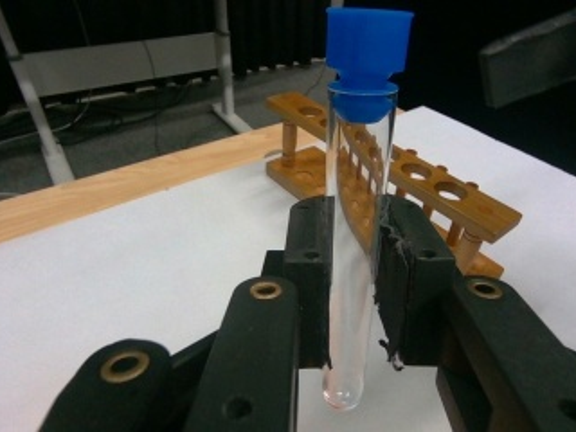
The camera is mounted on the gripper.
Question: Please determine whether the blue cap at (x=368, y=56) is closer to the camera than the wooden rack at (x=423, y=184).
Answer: Yes

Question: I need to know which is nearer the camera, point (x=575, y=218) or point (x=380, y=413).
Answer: Point (x=380, y=413)

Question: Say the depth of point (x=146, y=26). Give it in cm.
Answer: ~186.9 centimeters

